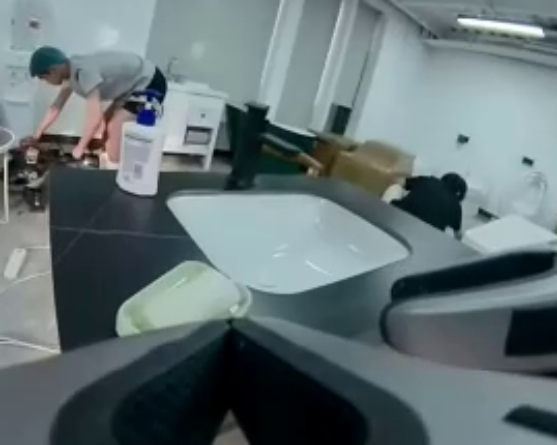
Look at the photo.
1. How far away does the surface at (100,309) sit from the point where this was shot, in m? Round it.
It's roughly 0.25 m from the lens.
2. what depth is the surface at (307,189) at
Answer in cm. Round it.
Depth: 79 cm.
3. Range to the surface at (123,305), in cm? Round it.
24 cm.
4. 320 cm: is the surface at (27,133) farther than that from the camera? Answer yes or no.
no
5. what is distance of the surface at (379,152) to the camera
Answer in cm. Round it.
The surface at (379,152) sits about 378 cm away.
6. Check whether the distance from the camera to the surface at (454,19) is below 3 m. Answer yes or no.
no
